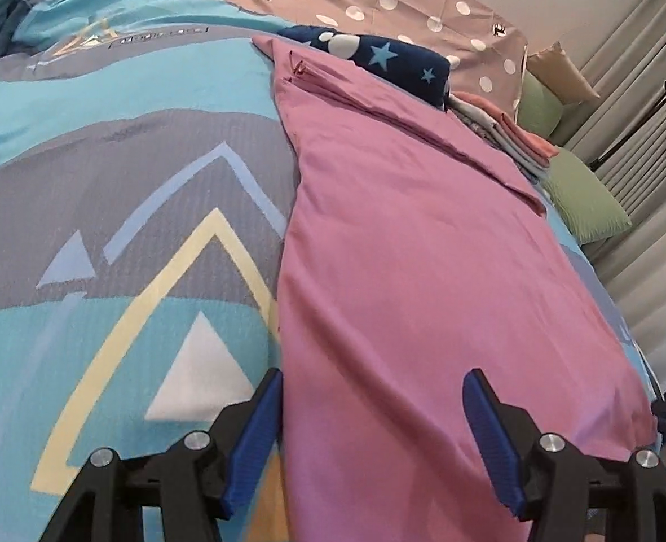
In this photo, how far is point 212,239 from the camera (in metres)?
0.152

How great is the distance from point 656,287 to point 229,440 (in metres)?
1.616

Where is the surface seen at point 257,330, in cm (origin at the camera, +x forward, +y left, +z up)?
(13.1, 3.0, -2.3)

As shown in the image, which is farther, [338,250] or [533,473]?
[338,250]

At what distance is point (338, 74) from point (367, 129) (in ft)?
0.469

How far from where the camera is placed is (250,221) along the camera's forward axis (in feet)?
0.549

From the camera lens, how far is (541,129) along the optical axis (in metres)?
1.368

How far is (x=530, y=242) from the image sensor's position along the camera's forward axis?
1.066ft

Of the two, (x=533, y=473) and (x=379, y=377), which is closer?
(x=533, y=473)

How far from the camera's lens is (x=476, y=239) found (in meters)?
0.251

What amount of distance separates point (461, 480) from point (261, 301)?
0.107 meters

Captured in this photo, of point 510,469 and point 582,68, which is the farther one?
point 582,68

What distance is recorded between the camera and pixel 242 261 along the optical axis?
15.0 cm

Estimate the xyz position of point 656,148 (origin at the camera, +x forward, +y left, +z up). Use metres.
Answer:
(0.943, -1.377, 0.569)

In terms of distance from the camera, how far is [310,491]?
9.8cm

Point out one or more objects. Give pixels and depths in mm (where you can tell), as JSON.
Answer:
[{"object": "bedspread", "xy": [62, 208]}, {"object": "pink cloth", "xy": [418, 276], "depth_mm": 181}]

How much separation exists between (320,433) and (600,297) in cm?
49.1

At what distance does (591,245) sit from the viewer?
117.1 cm
